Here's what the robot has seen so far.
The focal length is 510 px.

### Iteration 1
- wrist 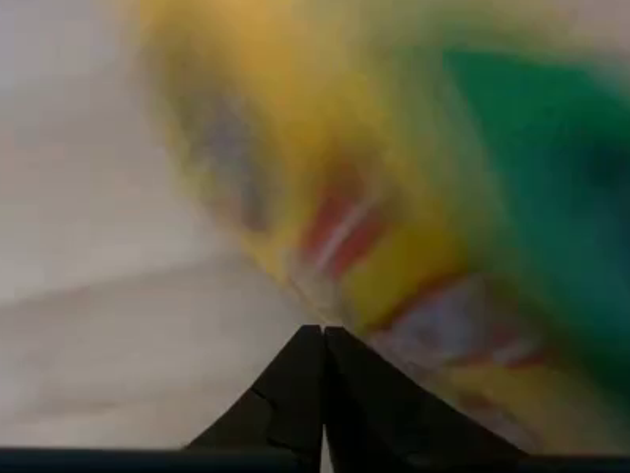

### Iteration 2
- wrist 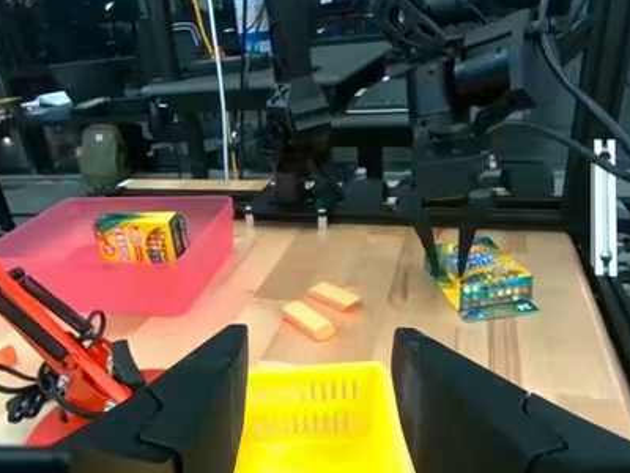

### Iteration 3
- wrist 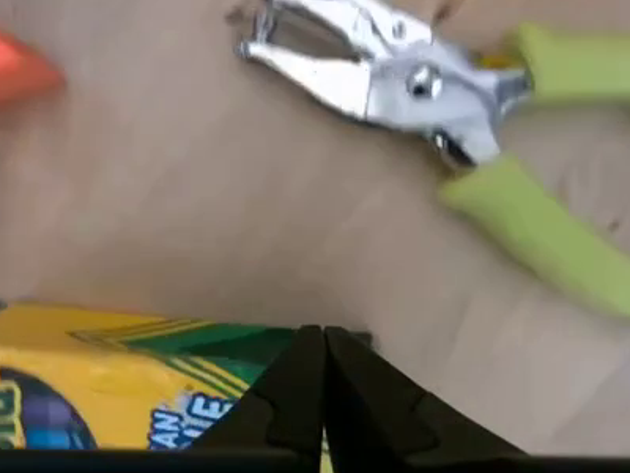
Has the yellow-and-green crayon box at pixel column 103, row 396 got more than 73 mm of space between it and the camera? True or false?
True.
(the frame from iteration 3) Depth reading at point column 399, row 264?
139 mm.
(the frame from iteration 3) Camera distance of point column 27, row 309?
128 mm.
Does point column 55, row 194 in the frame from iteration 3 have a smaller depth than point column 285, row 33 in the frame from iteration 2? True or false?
True.
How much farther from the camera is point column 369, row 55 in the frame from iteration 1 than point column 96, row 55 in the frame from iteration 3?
20 mm.
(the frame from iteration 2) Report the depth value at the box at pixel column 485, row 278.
512 mm.
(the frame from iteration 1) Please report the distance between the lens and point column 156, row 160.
145 mm.
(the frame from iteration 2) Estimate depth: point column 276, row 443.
356 mm.
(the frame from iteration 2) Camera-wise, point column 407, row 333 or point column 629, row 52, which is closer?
Point column 407, row 333.
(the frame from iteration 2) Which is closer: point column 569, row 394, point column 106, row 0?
Point column 569, row 394.
